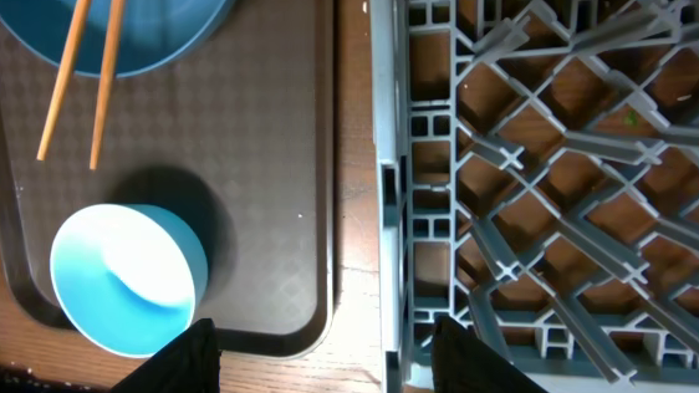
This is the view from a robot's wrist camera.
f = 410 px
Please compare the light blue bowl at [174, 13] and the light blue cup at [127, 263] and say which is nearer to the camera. the light blue bowl
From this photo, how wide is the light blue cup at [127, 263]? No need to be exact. approximately 12 cm
